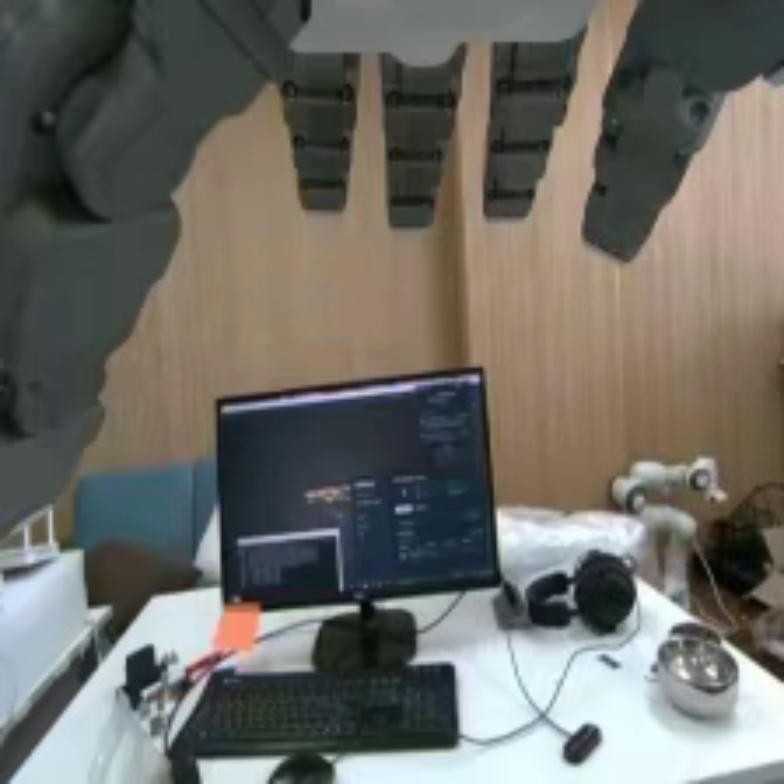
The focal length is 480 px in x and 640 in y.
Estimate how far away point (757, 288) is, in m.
2.878
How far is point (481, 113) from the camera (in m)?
2.522
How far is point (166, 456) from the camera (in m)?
2.556
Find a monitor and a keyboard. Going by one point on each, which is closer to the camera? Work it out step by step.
Monitor: pixel (358, 491), depth ~ 94.5 cm
Keyboard: pixel (323, 708), depth ~ 77.9 cm
Compare the depths: 77.9 < 94.5
Closer to the camera: keyboard
